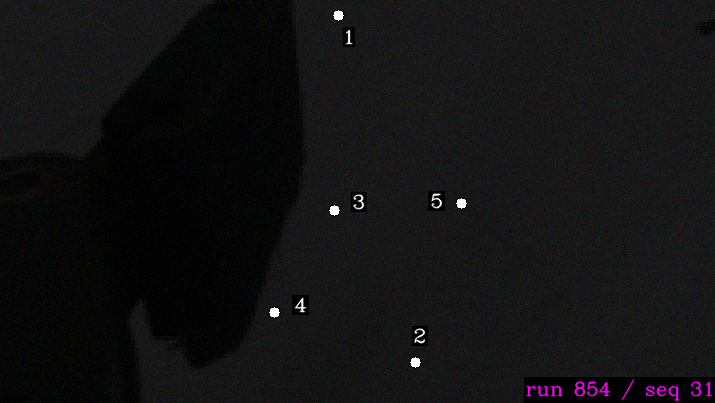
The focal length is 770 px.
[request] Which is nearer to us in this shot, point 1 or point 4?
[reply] point 4
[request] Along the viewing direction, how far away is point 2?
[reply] 0.144 m
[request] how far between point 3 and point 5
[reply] 0.026 m
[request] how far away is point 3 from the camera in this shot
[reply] 0.157 m
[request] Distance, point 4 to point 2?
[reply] 0.028 m
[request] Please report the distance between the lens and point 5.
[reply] 0.157 m
